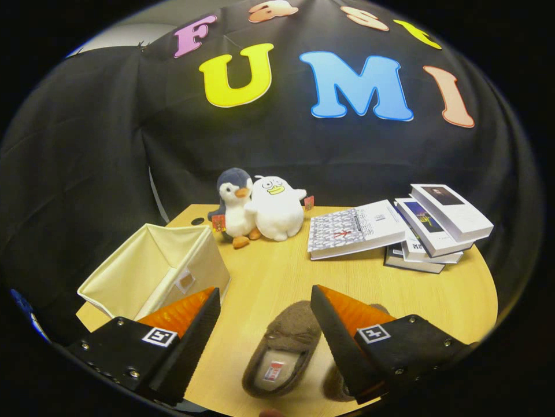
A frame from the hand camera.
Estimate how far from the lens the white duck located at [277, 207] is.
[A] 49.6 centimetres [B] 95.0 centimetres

A

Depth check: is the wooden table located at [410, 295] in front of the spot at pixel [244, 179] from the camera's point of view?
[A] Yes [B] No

A

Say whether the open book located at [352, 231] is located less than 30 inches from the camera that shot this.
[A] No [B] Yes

B

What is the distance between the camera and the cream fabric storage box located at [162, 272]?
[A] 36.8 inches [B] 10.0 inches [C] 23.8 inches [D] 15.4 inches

D

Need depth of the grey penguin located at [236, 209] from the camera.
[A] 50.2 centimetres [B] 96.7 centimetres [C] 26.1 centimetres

A

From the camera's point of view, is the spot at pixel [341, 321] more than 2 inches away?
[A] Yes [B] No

A

